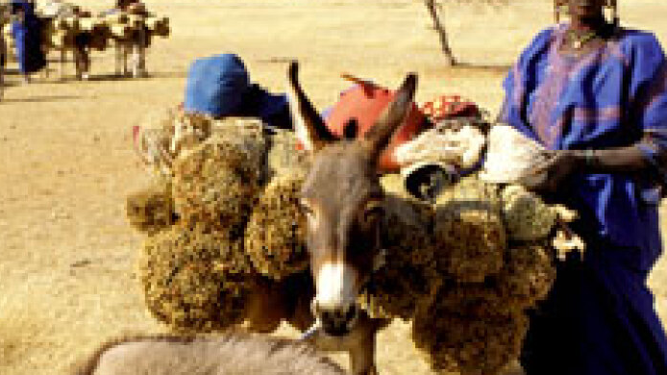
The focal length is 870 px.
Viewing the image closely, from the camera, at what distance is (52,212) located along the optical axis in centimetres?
983

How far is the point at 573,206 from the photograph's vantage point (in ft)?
12.9

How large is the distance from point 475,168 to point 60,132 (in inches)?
519

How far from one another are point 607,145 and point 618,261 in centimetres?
52

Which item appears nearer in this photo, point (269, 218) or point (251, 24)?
point (269, 218)

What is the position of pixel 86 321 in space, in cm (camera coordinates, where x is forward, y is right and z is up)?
(601, -175, -95)

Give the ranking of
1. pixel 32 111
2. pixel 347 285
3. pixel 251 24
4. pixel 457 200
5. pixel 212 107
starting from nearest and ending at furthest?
pixel 347 285 → pixel 457 200 → pixel 212 107 → pixel 32 111 → pixel 251 24

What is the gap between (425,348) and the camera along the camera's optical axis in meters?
3.90

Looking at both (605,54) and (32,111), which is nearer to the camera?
(605,54)

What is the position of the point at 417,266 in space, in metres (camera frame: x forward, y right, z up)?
(3.52, 0.34, -0.32)

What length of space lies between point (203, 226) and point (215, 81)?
94 cm

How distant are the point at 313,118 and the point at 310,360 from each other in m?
1.01

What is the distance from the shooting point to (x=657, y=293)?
281 inches

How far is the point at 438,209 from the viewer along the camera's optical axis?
364cm

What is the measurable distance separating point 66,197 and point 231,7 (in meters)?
54.6

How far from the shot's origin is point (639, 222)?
385cm

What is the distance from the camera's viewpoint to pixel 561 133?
3867 millimetres

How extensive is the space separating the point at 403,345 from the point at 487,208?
287 centimetres

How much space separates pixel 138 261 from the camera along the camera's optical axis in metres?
3.89

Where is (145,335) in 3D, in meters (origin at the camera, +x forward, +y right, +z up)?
(3.21, -0.71, -0.56)

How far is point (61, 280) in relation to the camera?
7030mm

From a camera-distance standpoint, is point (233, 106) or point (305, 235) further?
point (233, 106)

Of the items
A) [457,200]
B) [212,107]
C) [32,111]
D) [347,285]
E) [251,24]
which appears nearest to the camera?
[347,285]
